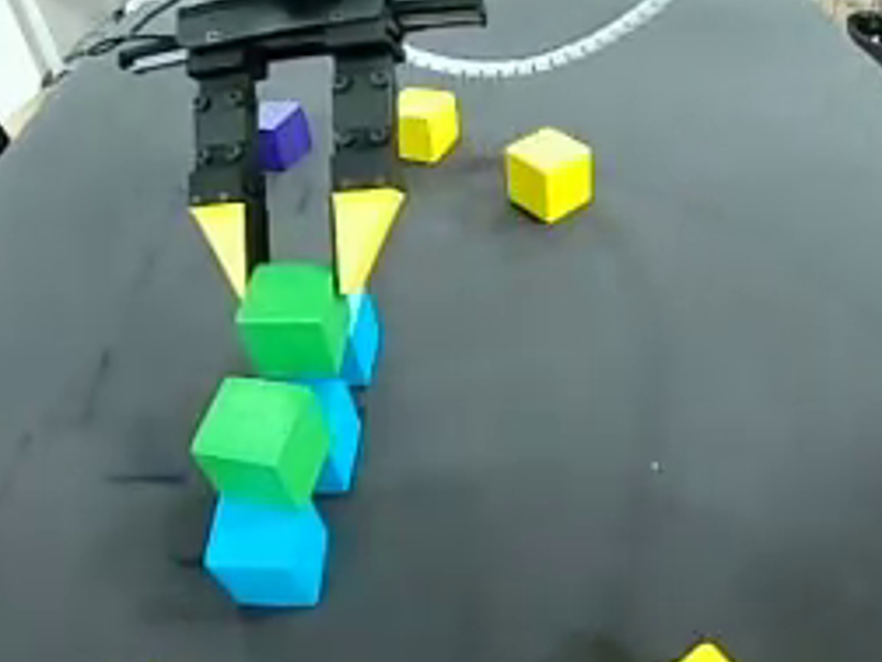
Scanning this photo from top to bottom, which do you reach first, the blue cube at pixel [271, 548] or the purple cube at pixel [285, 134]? The purple cube.
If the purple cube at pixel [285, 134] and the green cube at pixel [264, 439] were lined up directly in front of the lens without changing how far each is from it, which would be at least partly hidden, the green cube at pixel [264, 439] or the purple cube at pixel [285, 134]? The purple cube.
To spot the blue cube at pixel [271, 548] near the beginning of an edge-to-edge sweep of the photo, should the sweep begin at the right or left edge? Left.
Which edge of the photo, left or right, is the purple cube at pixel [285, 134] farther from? Right.
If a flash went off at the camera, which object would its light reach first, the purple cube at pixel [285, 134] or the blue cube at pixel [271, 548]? The blue cube.
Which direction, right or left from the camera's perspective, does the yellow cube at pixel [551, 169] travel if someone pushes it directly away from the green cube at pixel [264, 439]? Right.
